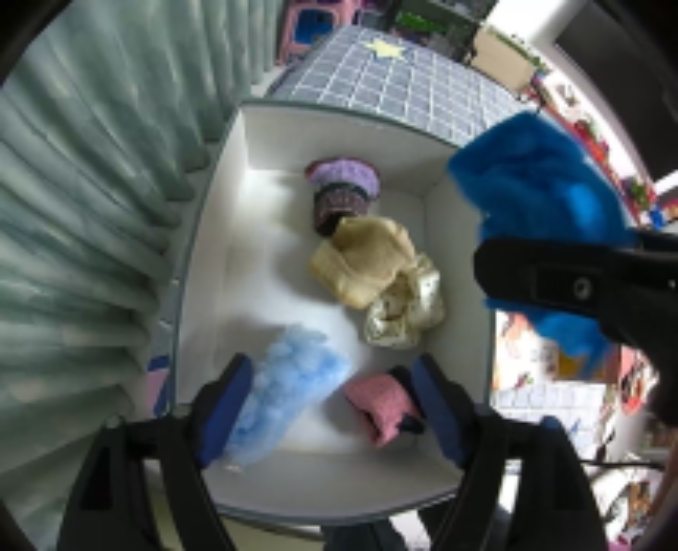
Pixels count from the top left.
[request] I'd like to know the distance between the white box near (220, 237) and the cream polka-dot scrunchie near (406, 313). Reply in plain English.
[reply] Estimated: 162 millimetres.
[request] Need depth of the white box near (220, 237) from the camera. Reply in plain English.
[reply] That's 189 millimetres.
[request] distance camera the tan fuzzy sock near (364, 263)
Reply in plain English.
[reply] About 188 millimetres from the camera.
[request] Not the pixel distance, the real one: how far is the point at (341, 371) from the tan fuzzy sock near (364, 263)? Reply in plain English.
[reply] 83 millimetres or so.
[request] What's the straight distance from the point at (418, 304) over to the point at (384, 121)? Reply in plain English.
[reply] Around 150 millimetres.
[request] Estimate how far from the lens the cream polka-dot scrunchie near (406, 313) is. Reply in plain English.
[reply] Around 207 millimetres.
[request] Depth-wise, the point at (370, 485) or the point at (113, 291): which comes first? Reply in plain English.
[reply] the point at (370, 485)
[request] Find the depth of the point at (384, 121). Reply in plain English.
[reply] Roughly 176 millimetres.
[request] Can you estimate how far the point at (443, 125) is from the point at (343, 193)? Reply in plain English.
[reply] Around 259 millimetres.
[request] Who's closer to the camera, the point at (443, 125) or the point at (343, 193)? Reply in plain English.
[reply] I'd say the point at (343, 193).
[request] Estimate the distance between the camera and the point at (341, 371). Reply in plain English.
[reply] The camera is 189 millimetres from the point at (341, 371).
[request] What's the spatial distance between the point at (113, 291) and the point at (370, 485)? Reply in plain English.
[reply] They're about 658 millimetres apart.
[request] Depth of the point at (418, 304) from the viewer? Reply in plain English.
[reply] Depth: 193 millimetres.
